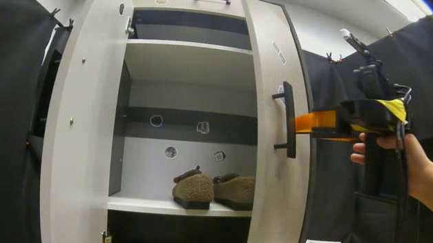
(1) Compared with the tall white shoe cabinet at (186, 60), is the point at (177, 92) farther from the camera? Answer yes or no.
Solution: Yes.
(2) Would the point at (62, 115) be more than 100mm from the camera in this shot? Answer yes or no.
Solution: Yes.
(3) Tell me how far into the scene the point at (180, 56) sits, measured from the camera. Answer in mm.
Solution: Around 601mm.
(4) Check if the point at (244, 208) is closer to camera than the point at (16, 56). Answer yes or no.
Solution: Yes.
